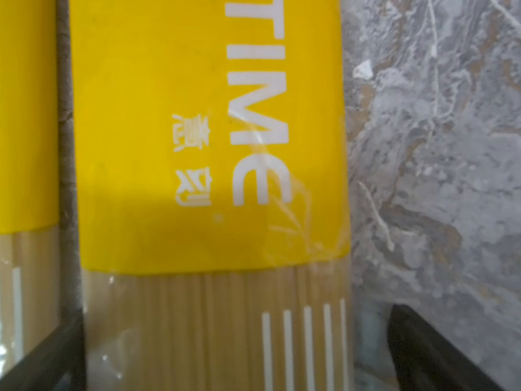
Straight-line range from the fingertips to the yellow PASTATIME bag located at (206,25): 83 mm.
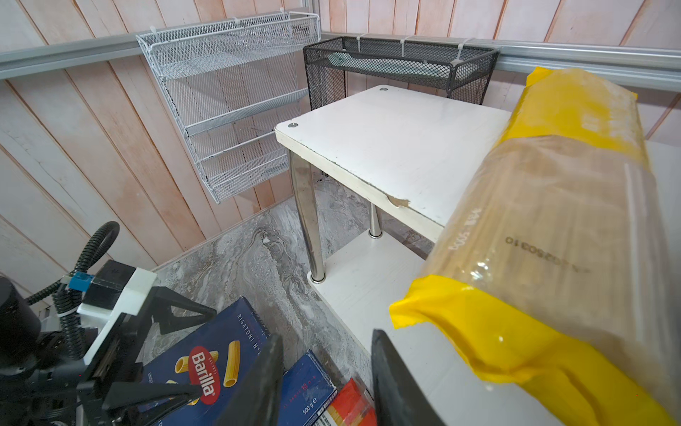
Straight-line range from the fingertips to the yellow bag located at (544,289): 83 mm.
